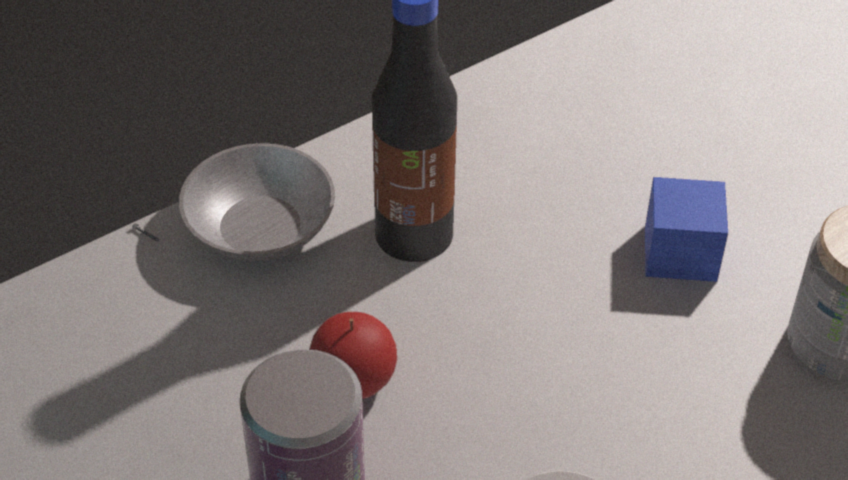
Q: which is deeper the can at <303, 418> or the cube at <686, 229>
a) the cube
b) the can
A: a
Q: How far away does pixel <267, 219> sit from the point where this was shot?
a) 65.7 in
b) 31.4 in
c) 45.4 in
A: c
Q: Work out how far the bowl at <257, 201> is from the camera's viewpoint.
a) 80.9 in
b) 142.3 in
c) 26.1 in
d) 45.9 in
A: d
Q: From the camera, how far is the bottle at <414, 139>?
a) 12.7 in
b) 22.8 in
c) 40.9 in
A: c
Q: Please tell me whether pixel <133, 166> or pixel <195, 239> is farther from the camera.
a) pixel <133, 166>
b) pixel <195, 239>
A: a
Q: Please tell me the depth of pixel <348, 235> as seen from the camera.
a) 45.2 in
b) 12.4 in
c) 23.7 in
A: a
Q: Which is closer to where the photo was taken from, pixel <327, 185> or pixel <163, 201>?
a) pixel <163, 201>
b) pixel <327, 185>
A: b
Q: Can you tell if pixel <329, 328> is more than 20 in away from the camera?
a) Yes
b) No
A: a
